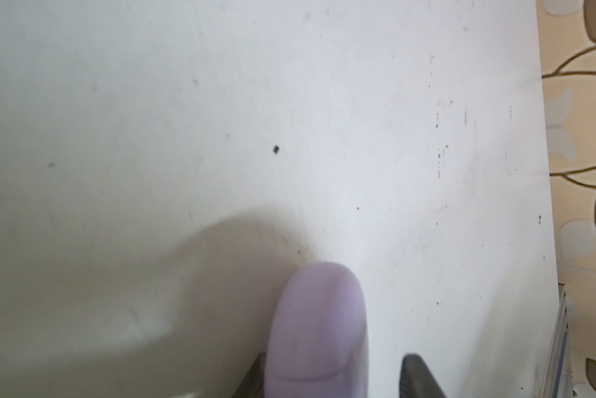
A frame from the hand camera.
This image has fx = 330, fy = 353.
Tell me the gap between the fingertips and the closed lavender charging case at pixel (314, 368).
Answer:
2.4 centimetres
